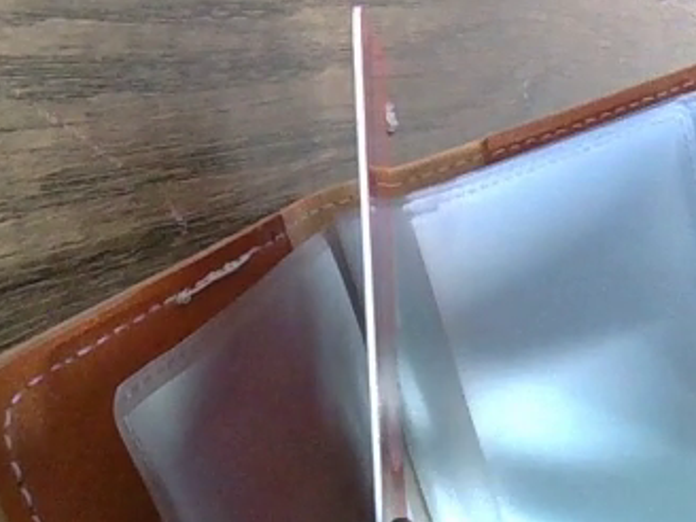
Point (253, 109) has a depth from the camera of 0.128 m.
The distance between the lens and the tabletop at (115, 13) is 0.110 m.
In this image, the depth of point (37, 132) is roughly 0.099 m.
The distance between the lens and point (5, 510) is 0.083 m.
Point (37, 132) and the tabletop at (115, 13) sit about 0.022 m from each other.
